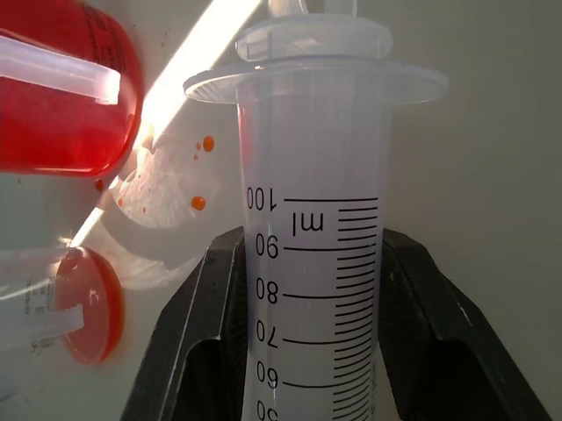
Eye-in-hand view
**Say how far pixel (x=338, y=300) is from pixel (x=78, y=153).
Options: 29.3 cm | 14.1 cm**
14.1 cm

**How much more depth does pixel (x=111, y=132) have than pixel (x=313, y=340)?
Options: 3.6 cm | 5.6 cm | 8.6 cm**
8.6 cm

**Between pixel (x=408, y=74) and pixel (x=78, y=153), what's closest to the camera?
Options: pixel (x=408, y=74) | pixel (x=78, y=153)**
pixel (x=408, y=74)

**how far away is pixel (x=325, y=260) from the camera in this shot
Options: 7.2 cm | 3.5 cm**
7.2 cm

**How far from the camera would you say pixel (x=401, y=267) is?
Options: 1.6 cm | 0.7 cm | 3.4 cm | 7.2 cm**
7.2 cm

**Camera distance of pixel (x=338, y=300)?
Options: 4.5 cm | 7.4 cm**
7.4 cm

